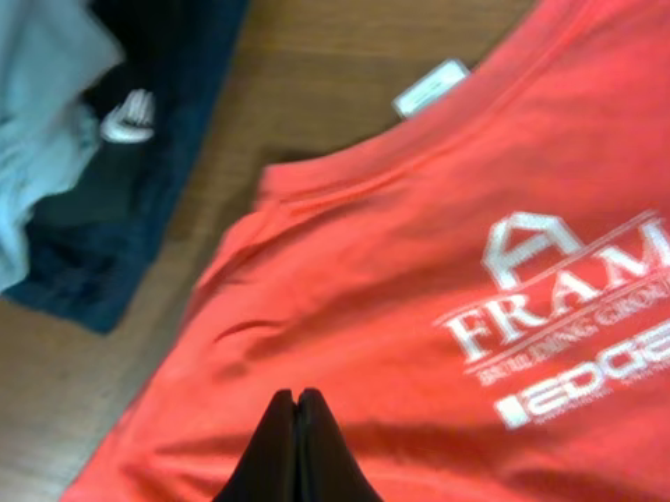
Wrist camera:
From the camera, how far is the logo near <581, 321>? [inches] approximately 8.6 in
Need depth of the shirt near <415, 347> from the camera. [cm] approximately 22.8 cm
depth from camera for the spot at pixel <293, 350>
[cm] approximately 23.5 cm
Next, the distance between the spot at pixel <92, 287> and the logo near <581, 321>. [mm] approximately 246 mm
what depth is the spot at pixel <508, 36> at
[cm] approximately 21.5 cm
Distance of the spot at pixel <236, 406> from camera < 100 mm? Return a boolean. false
